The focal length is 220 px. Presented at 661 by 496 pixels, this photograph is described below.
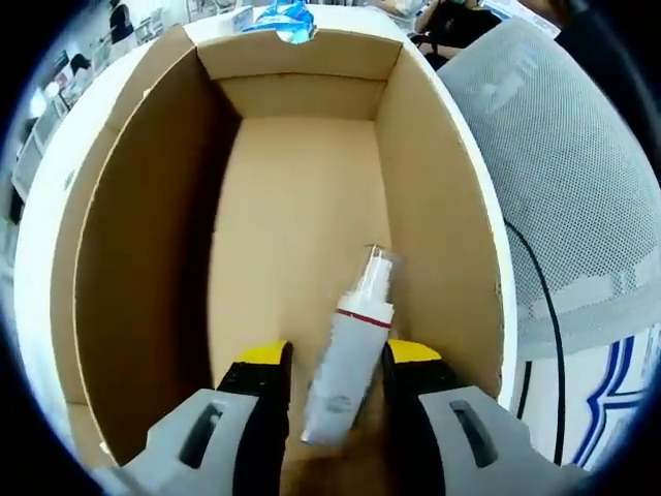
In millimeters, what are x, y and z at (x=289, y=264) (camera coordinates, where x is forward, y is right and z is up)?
(135, -31, -12)

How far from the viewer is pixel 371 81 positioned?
0.14m

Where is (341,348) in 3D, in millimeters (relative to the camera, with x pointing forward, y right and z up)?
(95, 1, -49)

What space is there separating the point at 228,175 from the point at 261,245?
0.213ft

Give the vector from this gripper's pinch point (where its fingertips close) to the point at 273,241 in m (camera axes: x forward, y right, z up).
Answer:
(0.013, -0.040, 0.053)

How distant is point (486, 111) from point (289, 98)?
269 mm

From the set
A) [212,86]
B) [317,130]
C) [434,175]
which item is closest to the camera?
[434,175]

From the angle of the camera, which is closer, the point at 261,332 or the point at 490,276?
the point at 490,276

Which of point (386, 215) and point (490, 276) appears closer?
point (490, 276)

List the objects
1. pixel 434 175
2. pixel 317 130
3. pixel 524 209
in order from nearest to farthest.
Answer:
pixel 434 175
pixel 317 130
pixel 524 209

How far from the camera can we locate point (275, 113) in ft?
0.54

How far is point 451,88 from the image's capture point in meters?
0.24

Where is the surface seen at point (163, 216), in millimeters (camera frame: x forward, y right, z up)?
(93, -98, 16)

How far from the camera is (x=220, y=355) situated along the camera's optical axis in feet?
0.36

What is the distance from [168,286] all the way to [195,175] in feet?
0.25

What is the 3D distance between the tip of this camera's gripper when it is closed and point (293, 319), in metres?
0.03

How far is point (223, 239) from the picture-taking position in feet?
0.43

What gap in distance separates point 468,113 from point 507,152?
3.26 inches

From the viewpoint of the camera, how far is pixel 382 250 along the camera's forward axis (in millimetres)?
133

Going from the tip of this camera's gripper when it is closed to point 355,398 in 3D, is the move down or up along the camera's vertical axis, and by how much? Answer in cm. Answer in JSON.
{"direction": "down", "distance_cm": 2.2}

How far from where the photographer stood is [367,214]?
0.15 metres

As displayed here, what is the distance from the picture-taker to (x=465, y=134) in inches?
2.83

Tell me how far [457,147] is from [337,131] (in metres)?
0.13

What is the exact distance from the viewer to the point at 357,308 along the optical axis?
0.341 feet

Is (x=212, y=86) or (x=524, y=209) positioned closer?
(x=212, y=86)

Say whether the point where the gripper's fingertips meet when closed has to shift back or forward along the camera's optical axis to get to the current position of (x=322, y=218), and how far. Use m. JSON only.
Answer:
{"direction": "forward", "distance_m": 0.024}

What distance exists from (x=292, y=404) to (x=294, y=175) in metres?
0.16
